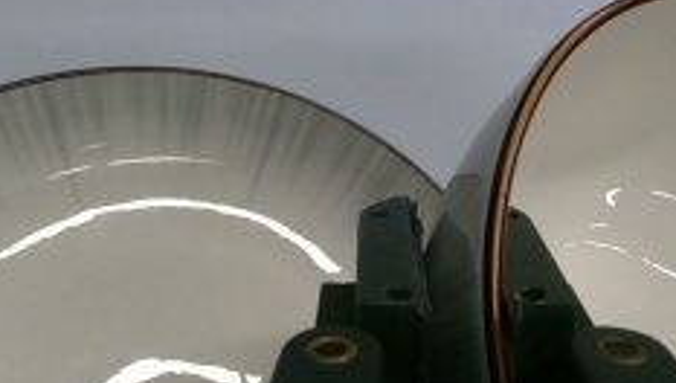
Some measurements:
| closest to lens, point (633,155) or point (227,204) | point (633,155) |
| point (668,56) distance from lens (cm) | 9.5 |
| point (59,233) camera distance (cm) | 16.6 |
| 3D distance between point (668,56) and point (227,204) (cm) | 12.0 |
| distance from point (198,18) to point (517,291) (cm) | 17.7 |
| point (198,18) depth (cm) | 22.0 |
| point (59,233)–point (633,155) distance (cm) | 13.8 |
